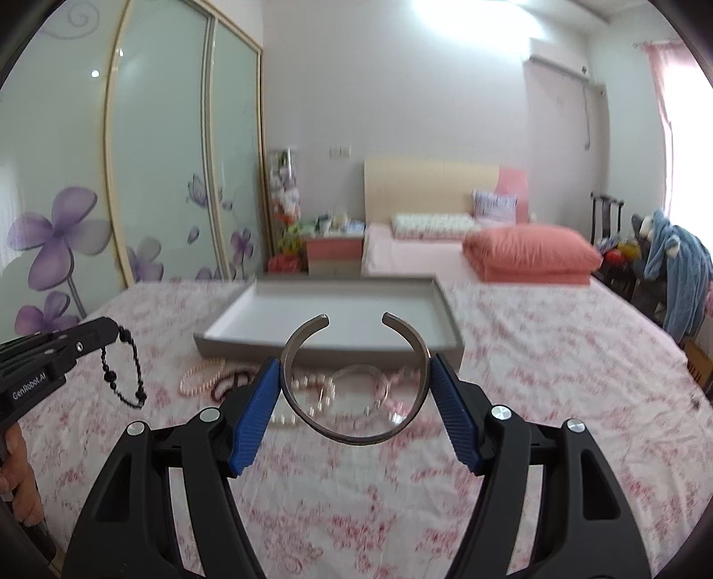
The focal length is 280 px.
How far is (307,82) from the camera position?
73.70 inches

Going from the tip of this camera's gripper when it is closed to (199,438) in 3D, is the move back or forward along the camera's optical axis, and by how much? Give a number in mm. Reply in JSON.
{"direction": "back", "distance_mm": 72}

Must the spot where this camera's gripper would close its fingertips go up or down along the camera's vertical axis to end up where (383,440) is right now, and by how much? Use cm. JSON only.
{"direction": "down", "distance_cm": 2.8}

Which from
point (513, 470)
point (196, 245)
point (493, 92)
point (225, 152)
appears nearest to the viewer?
point (513, 470)

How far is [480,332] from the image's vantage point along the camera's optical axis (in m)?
0.35

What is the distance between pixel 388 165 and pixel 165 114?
170.3 centimetres

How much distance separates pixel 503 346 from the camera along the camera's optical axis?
31.6 cm

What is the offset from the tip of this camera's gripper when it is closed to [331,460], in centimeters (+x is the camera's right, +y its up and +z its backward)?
(-2.1, -10.3, -6.3)

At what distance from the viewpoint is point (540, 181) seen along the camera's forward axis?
2.05 meters

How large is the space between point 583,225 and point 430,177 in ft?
6.07

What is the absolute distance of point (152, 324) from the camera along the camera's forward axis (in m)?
0.39

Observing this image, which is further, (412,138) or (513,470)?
(412,138)

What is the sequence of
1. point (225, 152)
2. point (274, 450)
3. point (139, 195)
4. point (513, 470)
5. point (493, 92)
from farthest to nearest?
point (493, 92) > point (225, 152) > point (139, 195) > point (274, 450) > point (513, 470)

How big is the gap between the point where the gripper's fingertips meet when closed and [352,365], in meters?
0.17

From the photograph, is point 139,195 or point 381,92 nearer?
point 139,195

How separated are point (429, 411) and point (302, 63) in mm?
2677

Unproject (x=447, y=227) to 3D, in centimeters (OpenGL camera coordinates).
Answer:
(64.6, 43.9, -184.6)

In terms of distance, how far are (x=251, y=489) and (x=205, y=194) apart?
1.67 meters

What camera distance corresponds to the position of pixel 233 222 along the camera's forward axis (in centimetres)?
175.0

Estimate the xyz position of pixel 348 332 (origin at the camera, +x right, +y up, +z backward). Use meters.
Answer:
(-0.010, -0.058, -0.366)

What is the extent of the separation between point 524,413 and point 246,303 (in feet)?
1.43

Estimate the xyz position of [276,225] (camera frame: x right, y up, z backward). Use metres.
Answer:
(-0.669, 0.542, -2.222)

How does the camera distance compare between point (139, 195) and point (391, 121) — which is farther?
point (391, 121)

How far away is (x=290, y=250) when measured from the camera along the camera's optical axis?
225.2 cm

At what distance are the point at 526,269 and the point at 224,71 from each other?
222.6cm

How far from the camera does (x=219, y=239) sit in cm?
158.3

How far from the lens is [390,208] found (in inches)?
87.09
